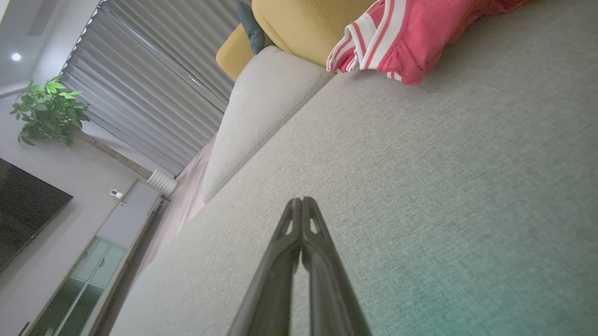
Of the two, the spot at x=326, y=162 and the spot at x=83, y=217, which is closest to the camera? spot at x=326, y=162
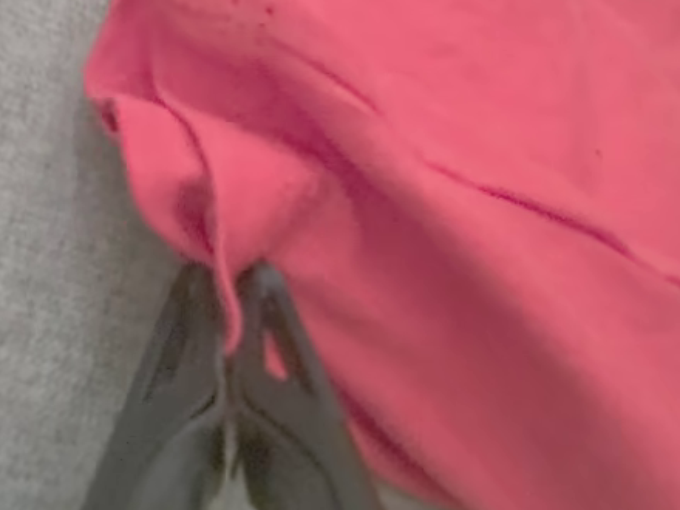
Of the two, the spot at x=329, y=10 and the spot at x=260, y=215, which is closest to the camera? spot at x=260, y=215
